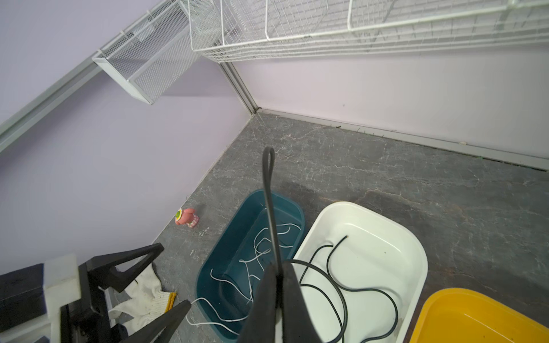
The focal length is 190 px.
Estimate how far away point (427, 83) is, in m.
0.349
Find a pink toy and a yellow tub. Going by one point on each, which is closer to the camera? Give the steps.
Pink toy: pixel (186, 217), depth ~ 53.5 cm
Yellow tub: pixel (462, 316), depth ~ 25.3 cm
Depths: 25.3 < 53.5
Closer to the camera: yellow tub
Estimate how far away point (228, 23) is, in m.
0.494
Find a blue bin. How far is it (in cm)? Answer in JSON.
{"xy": [233, 248], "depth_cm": 44.7}
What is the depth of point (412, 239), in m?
0.272
